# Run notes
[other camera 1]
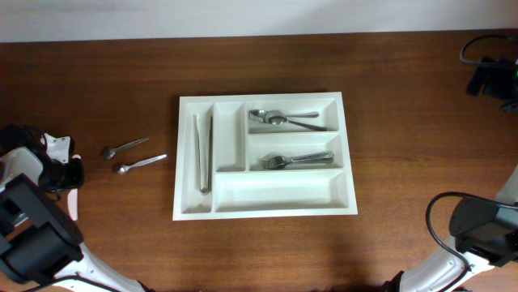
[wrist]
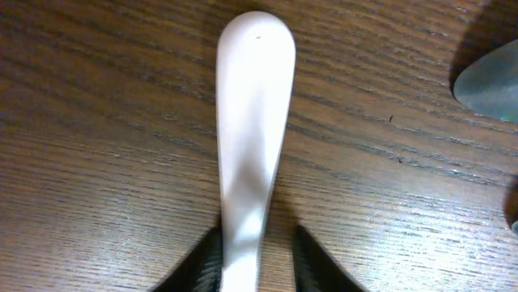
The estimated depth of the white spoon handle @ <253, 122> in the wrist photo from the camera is 8 centimeters.
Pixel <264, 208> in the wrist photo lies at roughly 9 centimeters from the camera.
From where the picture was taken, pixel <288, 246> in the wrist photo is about 10 centimeters away.
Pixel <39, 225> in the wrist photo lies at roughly 10 centimeters from the camera.
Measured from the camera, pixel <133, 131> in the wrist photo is 9 centimeters away.
